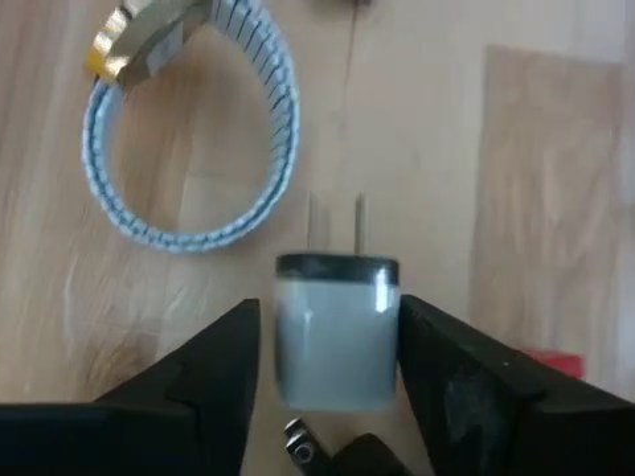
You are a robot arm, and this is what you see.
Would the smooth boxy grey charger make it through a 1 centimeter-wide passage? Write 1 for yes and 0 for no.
0
